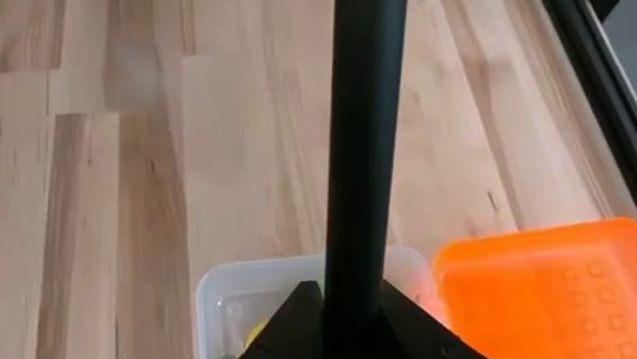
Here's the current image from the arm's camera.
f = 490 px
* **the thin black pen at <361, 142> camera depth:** 7.5 cm.
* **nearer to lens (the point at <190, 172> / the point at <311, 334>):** The point at <311, 334>.
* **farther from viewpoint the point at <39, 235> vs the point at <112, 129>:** The point at <112, 129>.
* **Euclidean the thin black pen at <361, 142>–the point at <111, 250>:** 26.0 cm.
